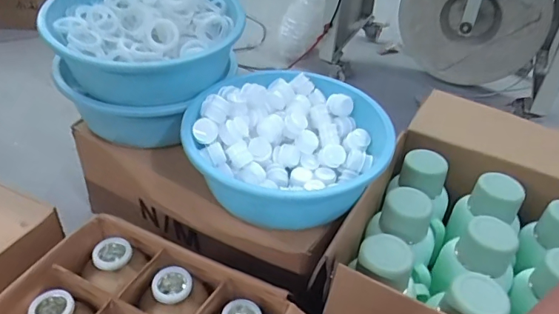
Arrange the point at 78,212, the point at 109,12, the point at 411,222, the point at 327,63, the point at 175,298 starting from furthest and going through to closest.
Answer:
the point at 327,63 > the point at 78,212 > the point at 109,12 > the point at 411,222 > the point at 175,298

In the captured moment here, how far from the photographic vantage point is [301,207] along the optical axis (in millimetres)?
696

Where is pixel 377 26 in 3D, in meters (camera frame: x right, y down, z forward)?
(0.434, -0.581, 2.001)

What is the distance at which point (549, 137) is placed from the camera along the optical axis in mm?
1082

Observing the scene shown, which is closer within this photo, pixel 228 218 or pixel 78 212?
pixel 228 218

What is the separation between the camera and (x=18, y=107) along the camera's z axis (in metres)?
1.39

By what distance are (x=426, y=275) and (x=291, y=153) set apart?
322 millimetres

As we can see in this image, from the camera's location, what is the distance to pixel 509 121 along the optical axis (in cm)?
106.8

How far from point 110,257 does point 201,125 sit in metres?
0.26

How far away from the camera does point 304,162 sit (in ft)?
2.84

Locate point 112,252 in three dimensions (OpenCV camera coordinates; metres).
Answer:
(-0.266, 0.152, 0.739)

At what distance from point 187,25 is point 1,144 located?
2.668 ft

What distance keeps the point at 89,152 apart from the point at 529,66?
146.8 centimetres

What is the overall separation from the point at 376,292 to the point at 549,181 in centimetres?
44.0

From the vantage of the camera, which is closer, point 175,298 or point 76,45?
point 175,298

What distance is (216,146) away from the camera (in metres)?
0.78

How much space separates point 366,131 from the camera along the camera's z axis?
2.824 ft

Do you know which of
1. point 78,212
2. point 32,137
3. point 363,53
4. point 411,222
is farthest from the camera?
point 363,53

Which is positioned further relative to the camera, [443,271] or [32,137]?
[32,137]

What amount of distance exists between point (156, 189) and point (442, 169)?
1.812 ft

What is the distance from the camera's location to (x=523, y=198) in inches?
32.64

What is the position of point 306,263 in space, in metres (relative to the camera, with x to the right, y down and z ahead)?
(0.046, 0.177, 0.765)

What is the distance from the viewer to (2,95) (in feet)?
4.73
